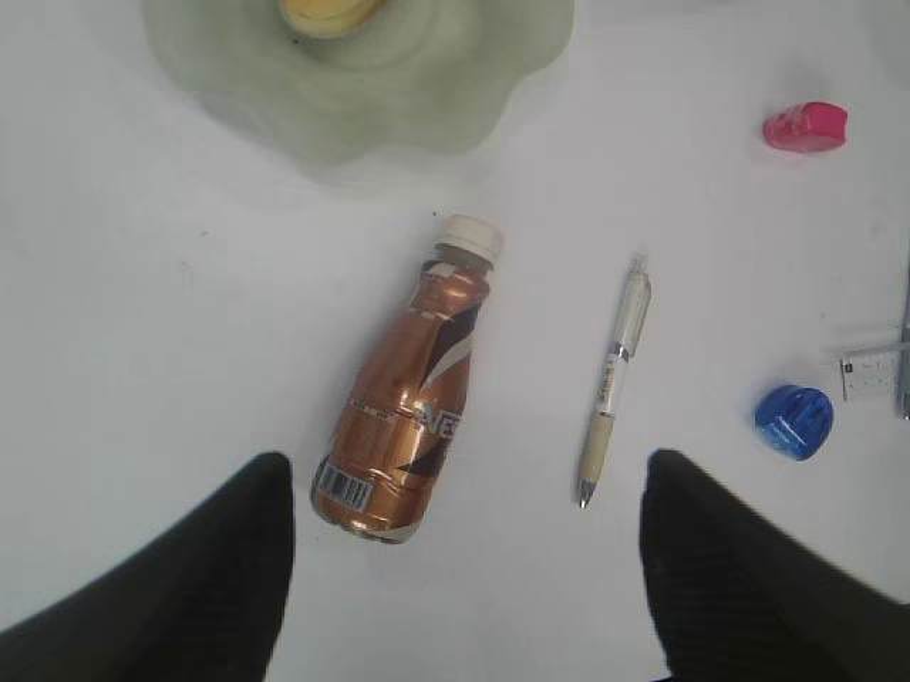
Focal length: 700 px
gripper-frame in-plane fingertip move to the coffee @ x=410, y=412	25 mm to the left, then 88 mm down
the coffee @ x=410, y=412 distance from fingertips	213 mm
